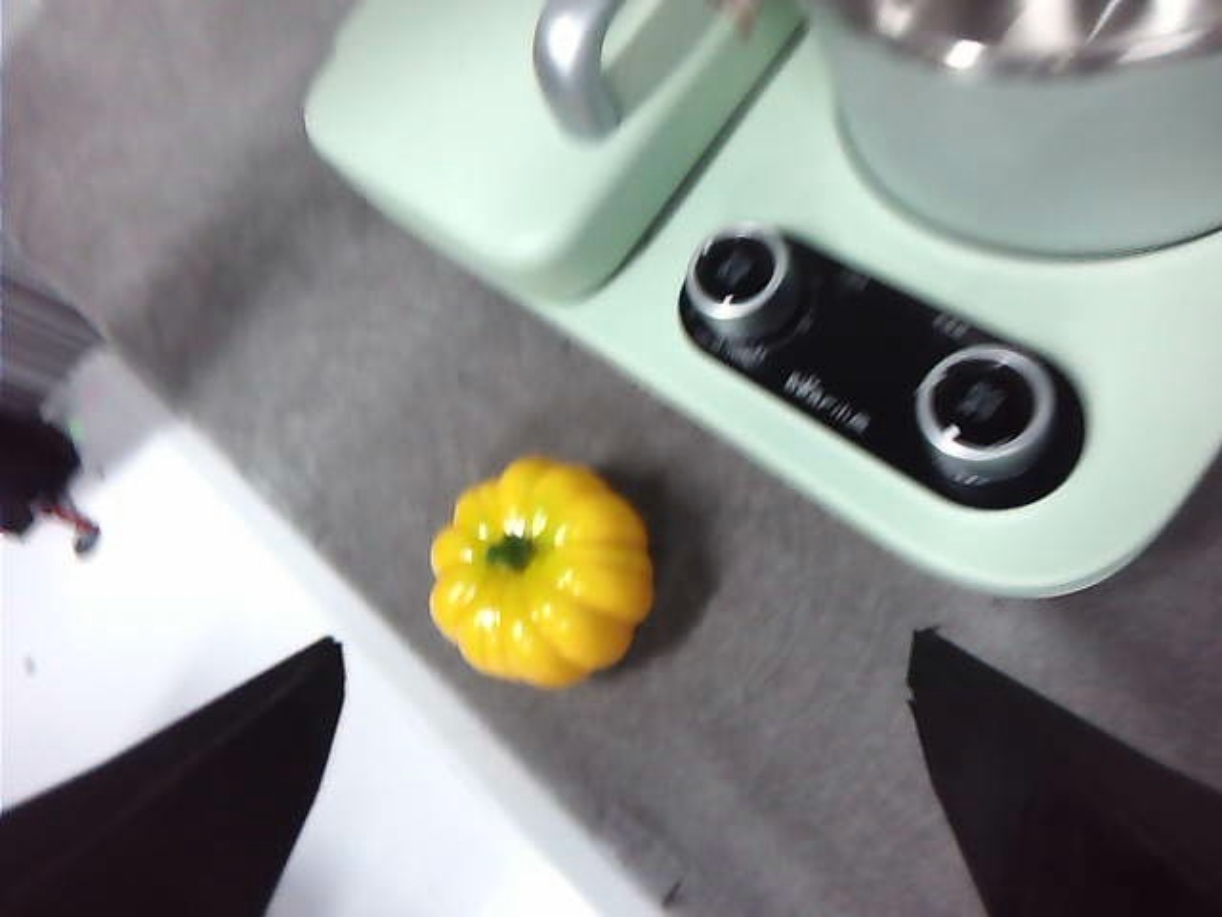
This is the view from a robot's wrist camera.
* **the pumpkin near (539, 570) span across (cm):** 7.9
